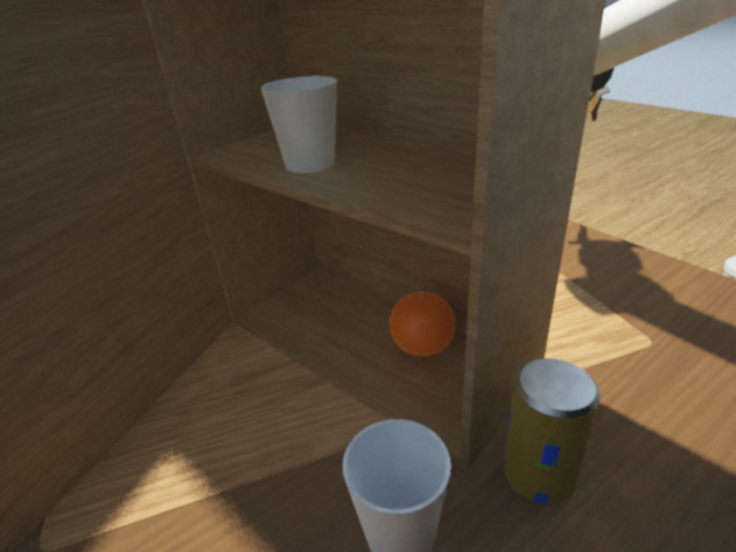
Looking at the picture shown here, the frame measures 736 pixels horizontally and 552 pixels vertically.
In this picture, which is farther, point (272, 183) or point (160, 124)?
point (160, 124)

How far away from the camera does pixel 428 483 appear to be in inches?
15.83

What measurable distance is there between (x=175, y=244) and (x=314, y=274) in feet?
0.835

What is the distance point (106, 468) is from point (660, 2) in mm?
704

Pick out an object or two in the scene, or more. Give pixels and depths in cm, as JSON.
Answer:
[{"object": "cup", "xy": [303, 120], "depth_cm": 44.9}, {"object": "can", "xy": [549, 428], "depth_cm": 37.6}]

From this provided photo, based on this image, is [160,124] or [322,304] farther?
[322,304]

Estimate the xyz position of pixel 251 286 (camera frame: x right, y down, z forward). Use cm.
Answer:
(-16.9, 1.5, 68.8)

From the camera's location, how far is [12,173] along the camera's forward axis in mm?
380

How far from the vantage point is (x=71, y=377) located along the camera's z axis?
45.6cm

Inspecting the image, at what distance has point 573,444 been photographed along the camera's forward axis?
0.383m

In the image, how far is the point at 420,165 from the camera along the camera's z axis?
480 millimetres

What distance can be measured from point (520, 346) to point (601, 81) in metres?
0.332

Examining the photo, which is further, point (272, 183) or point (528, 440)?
point (272, 183)

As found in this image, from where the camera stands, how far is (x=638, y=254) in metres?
0.769

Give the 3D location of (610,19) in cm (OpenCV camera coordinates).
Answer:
(24.4, -25.9, 48.0)

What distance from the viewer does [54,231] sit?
1.375 ft

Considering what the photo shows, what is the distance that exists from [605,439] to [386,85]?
0.438 meters

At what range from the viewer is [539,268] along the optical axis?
437 millimetres
